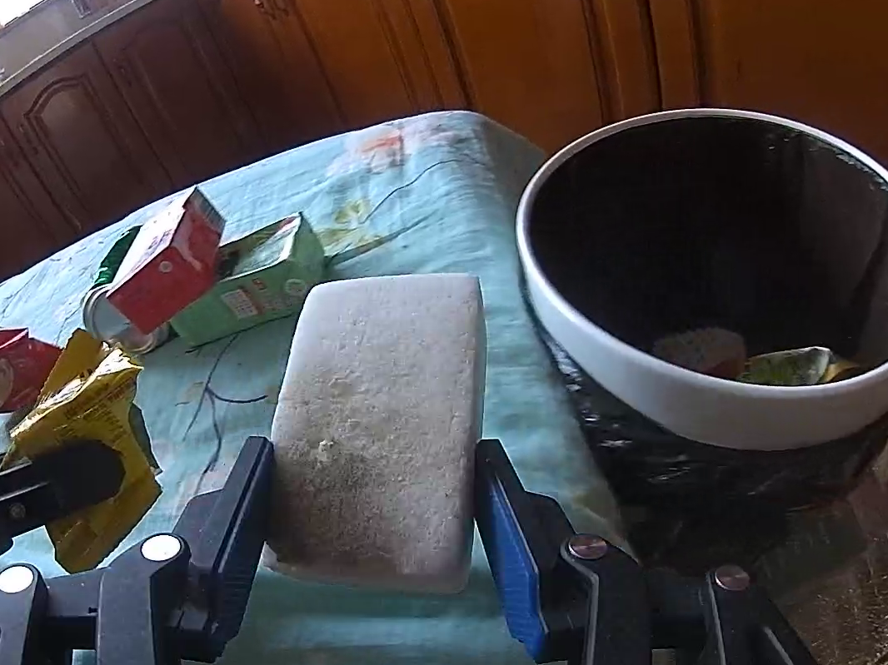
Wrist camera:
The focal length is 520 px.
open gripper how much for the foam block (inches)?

1.7 inches

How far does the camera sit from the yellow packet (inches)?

4.9 inches

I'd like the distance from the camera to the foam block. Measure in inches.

4.1 inches

